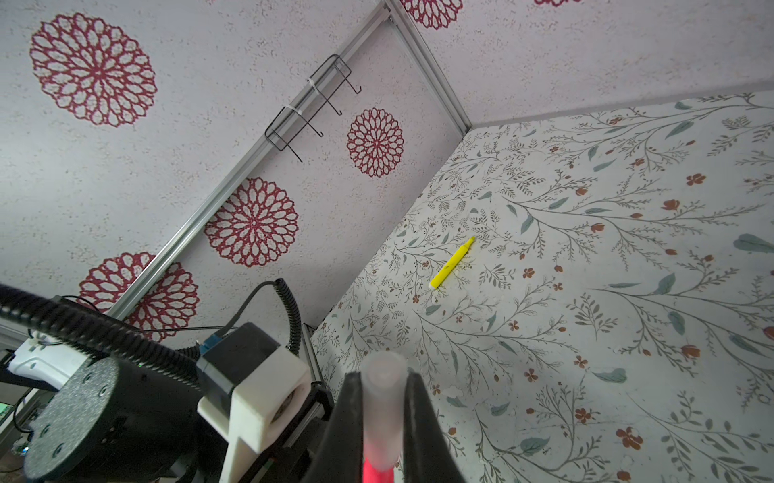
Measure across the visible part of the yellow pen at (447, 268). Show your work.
Physical size ≈ 12.0 cm
Endpoints: (432, 287), (474, 236)
Size in the image = √((474 − 432)² + (287 − 236)²) = 66 px
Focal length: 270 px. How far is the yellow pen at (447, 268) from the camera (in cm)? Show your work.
Distance from the camera = focal length × physical size / size in the image = 270 × 12.0 / 66 = 49.1 cm
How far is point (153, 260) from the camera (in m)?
0.573
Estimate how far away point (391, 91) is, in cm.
73.3
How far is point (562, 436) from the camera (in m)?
0.273
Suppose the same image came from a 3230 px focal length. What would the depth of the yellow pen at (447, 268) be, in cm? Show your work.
Distance from the camera = focal length × physical size / size in the image = 3230 × 12.0 / 66 = 587.3 cm
